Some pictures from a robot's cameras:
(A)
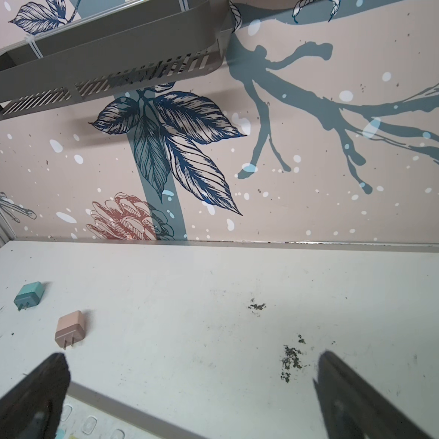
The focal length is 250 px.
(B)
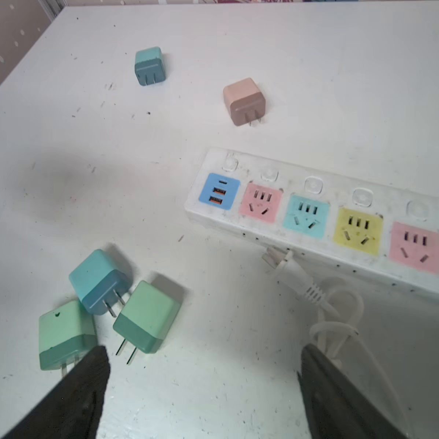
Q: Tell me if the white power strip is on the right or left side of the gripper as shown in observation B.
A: right
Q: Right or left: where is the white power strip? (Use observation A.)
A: left
